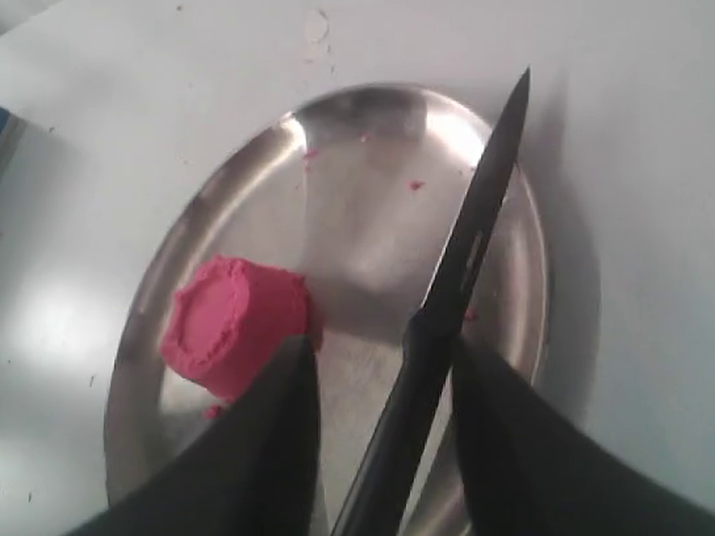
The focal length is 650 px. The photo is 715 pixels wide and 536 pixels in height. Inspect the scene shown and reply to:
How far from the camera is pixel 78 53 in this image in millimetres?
734

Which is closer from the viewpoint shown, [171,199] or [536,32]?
[536,32]

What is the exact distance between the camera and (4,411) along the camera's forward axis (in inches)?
18.33

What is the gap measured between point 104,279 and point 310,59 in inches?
8.50

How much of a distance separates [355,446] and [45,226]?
1.371 ft

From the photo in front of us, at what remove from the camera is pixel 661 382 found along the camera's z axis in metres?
0.220

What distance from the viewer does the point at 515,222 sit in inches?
10.17

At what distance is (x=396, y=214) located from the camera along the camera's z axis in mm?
309

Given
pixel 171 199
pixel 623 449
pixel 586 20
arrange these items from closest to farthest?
pixel 623 449 < pixel 586 20 < pixel 171 199

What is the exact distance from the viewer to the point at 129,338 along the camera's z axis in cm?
38.1

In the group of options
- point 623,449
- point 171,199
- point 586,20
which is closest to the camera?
point 623,449

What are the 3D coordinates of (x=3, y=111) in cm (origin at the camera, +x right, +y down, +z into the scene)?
(-40.8, -18.1, 74.5)

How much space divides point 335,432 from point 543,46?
210 mm

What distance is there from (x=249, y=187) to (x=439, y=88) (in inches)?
5.01

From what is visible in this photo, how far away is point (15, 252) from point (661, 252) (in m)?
0.538

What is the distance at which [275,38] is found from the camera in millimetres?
484

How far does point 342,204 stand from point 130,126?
1.029 feet

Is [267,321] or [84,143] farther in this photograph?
[84,143]

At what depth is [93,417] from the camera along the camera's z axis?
15.84 inches

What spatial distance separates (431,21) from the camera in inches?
14.91

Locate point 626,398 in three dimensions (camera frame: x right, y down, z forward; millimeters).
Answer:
(91, 44, 224)

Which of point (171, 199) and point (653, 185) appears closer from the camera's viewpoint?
point (653, 185)

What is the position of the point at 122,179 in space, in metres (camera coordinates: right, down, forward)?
(-0.192, -0.073, 0.529)
